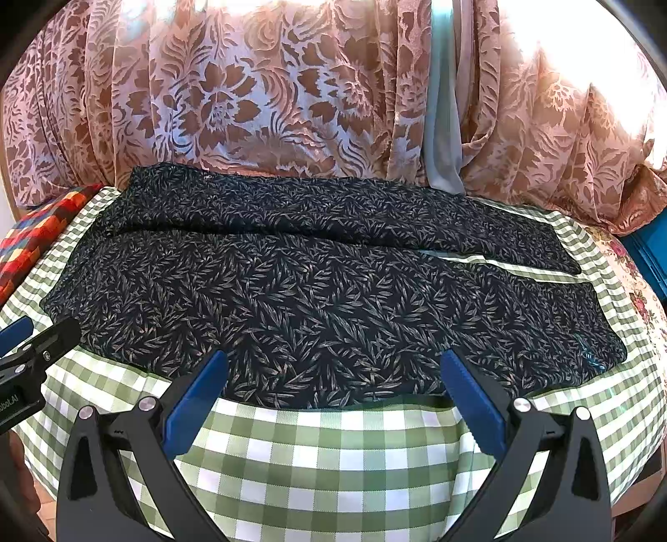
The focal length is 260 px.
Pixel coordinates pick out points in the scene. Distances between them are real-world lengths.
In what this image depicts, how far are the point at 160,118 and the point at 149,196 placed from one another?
14.9cm

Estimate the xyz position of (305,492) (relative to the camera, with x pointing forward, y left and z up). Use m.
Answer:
(0.115, 0.016, -0.128)

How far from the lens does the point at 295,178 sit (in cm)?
41.4

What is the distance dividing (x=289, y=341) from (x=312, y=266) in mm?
89

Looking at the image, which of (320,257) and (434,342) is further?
(320,257)

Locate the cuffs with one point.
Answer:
(566, 261)

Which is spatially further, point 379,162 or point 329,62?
point 379,162

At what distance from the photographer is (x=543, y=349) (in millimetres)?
190

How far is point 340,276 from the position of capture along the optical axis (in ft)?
0.83

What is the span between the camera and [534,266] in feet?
0.99

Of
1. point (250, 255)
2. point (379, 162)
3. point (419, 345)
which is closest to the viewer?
point (419, 345)

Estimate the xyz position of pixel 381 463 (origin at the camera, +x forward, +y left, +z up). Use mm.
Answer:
(131, -31, -117)

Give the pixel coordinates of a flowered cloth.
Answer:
(634,284)

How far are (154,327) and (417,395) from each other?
0.731 feet

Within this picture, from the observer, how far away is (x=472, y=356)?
18.8 centimetres

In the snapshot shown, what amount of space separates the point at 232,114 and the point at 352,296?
407 mm

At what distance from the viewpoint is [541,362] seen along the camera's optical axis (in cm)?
17.1

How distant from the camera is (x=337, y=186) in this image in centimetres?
39.5

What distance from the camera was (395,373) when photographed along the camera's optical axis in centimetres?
17.8
